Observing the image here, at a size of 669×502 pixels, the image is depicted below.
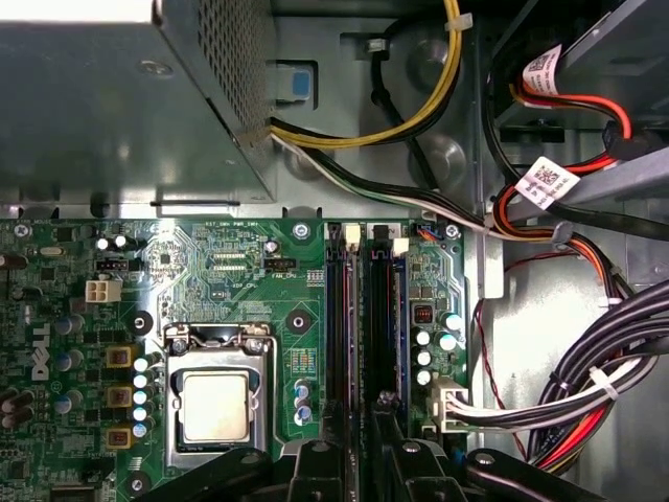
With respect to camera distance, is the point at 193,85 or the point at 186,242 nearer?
the point at 193,85

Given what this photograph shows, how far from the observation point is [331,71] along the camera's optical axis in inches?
8.53

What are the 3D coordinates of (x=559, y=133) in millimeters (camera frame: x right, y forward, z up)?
(117, 213, 64)

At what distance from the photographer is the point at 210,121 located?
9.9cm

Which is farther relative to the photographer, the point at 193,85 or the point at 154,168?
the point at 154,168

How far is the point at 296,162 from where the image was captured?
21.2cm

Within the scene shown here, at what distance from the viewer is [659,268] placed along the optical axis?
0.157 metres

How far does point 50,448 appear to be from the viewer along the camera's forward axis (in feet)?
0.632

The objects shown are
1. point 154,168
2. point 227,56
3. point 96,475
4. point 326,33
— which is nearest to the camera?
point 227,56

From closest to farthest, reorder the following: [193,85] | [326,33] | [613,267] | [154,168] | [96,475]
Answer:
[193,85], [154,168], [613,267], [96,475], [326,33]

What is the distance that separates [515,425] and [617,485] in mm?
119

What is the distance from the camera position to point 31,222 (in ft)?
0.649

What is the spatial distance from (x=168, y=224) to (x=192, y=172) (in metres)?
0.063

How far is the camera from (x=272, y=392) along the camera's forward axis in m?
0.196

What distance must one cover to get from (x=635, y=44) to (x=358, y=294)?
0.434 feet

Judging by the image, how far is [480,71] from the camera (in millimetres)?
214

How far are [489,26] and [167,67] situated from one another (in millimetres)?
200

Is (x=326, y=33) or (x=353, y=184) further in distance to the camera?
(x=326, y=33)

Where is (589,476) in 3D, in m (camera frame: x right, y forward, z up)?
(0.137, 0.218, -0.117)

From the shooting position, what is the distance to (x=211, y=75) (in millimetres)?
89

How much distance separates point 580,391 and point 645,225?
6.4 centimetres

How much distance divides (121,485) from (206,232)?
12.6cm

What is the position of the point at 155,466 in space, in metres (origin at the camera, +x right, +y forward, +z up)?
(-0.084, 0.194, -0.099)
